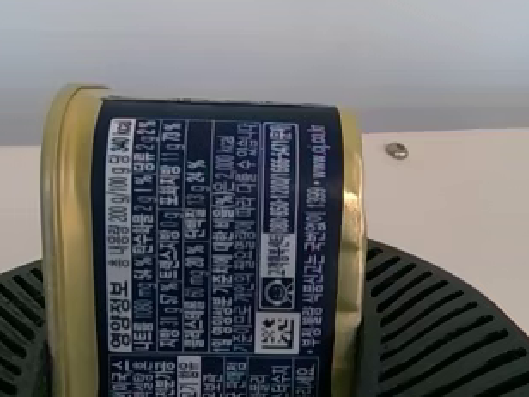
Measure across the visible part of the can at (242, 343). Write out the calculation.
Real size: about 4.6 cm
Edges: (52, 351), (354, 339)
Size in the image = sqrt((354 - 52)^2 + (351 - 339)^2) = 302 px
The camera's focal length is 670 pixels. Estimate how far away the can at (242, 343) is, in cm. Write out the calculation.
Distance from the camera = focal length * real size / size in the image = 670 * 4.6 / 302 = 10.2 cm
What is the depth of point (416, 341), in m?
0.099
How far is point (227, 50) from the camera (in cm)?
39.2
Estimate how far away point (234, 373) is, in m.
0.103
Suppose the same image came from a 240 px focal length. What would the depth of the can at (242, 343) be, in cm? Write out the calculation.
Distance from the camera = focal length * real size / size in the image = 240 * 4.6 / 302 = 3.7 cm
